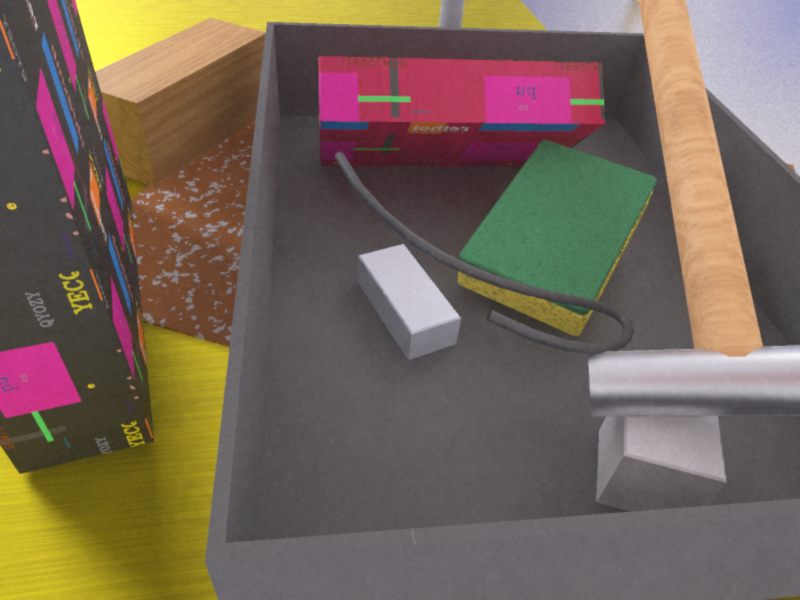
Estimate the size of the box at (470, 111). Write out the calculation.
Real size ≈ 17.3 cm
Edges: (319, 111), (603, 111)
Size in pixels = 603 - 319 = 284 px
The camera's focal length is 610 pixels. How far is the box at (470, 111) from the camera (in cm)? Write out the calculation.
Distance from the camera = focal length × real size / size in pixels = 610 × 17.3 / 284 = 37.2 cm
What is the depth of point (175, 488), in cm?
26.4
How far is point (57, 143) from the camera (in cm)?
19.1
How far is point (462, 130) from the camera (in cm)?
38.0
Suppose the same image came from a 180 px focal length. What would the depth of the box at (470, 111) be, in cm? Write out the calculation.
Distance from the camera = focal length × real size / size in pixels = 180 × 17.3 / 284 = 11.0 cm
